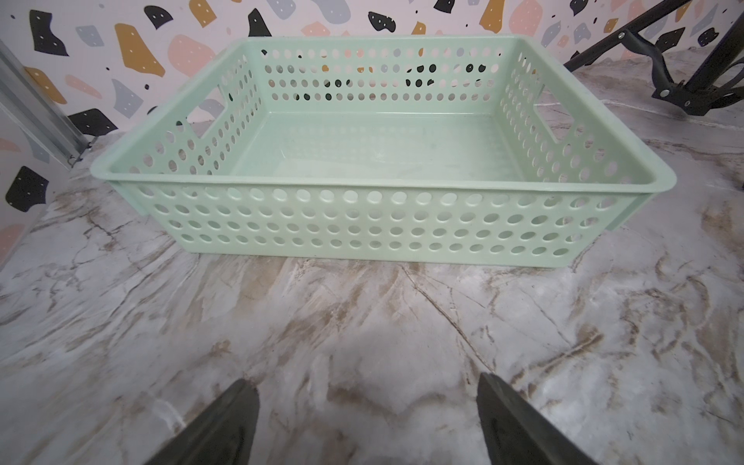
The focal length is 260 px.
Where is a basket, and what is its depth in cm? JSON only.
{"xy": [362, 226], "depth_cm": 17.4}
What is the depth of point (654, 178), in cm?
13.8
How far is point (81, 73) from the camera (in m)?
0.31
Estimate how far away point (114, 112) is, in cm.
34.6
